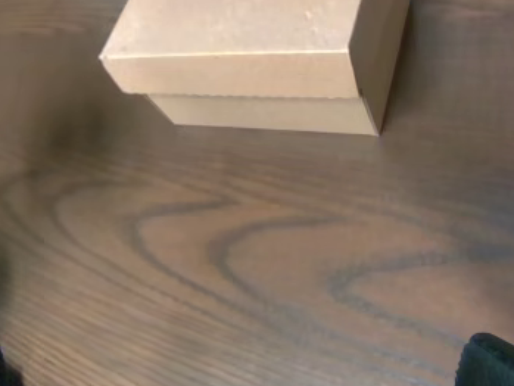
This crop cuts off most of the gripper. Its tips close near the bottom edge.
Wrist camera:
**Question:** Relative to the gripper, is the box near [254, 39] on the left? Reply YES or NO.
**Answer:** NO

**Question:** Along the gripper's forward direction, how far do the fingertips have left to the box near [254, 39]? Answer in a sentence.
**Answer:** Only counting the approach direction, the box near [254, 39] is forward of the fingertip plane by 24.5 cm.

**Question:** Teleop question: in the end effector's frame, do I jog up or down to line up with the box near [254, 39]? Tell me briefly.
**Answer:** The gripper should go up.

